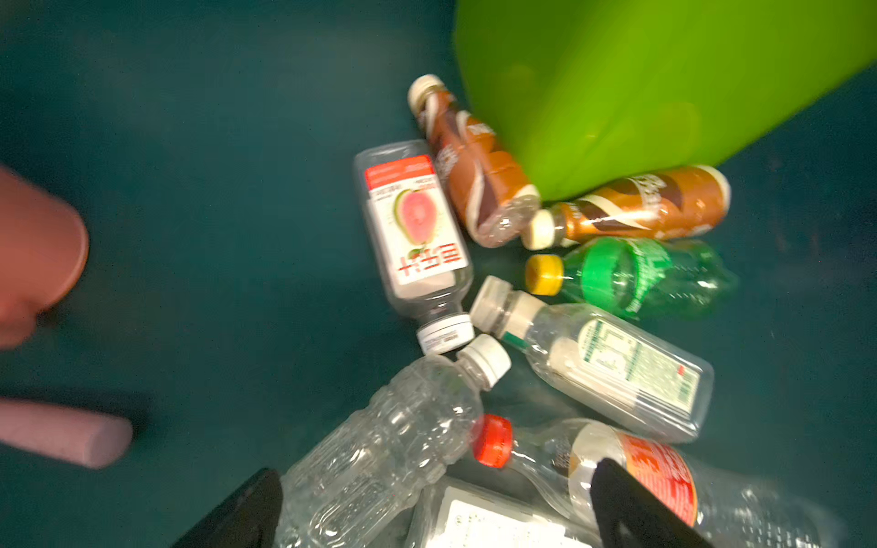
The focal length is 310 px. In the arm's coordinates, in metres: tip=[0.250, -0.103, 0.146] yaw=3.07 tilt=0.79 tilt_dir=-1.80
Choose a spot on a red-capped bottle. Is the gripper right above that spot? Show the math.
Red-capped bottle: at (493, 441)
Going straight down, the gripper lands at: (405, 448)
Gap right in the picture ≈ 0.055 m
Gap up in the picture ≈ 0.002 m
Picture right, in the arm's axes = (cos(yaw), sin(yaw)) = (cos(3.07), sin(3.07)) = (-0.997, 0.072)
Picture up, in the arm's axes = (-sin(yaw), cos(yaw)) = (-0.072, -0.997)
Move = gap right · picture right + gap up · picture up = 0.055 · (-0.997, 0.072) + 0.002 · (-0.072, -0.997) = (-0.055, 0.002) m
Target = tip + move = (0.250, -0.103) + (-0.055, 0.002) = (0.195, -0.101) m
Distance to move = √((-0.055)² + 0.002²) = 0.055 m
Lined up (within 0.02 m)? 0.055 ≥ 0.02, so no
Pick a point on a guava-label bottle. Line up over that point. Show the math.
Guava-label bottle: at (414, 227)
Going straight down, the gripper lands at: (405, 448)
Gap right in the picture ≈ 0.003 m
Gap up in the picture ≈ 0.135 m
Picture right, in the arm's axes = (cos(yaw), sin(yaw)) = (cos(3.07), sin(3.07)) = (-0.997, 0.072)
Picture up, in the arm's axes = (-sin(yaw), cos(yaw)) = (-0.072, -0.997)
Move = gap right · picture right + gap up · picture up = 0.003 · (-0.997, 0.072) + 0.135 · (-0.072, -0.997) = (-0.013, -0.134) m
Target = tip + move = (0.250, -0.103) + (-0.013, -0.134) = (0.237, -0.237) m
Distance to move = √((-0.013)² + (-0.134)²) = 0.135 m
Lined up before the move (within 0.02 m)? 0.135 ≥ 0.02, so no
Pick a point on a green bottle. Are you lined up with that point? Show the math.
Green bottle: at (631, 277)
Going straight down, the gripper lands at: (405, 448)
Gap right in the picture ≈ 0.157 m
Gap up in the picture ≈ 0.103 m
Picture right, in the arm's axes = (cos(yaw), sin(yaw)) = (cos(3.07), sin(3.07)) = (-0.997, 0.072)
Picture up, in the arm's axes = (-sin(yaw), cos(yaw)) = (-0.072, -0.997)
Move = gap right · picture right + gap up · picture up = 0.157 · (-0.997, 0.072) + 0.103 · (-0.072, -0.997) = (-0.164, -0.091) m
Target = tip + move = (0.250, -0.103) + (-0.164, -0.091) = (0.086, -0.194) m
Distance to move = √((-0.164)² + (-0.091)²) = 0.188 m
Lined up (within 0.02 m)? 0.188 ≥ 0.02, so no
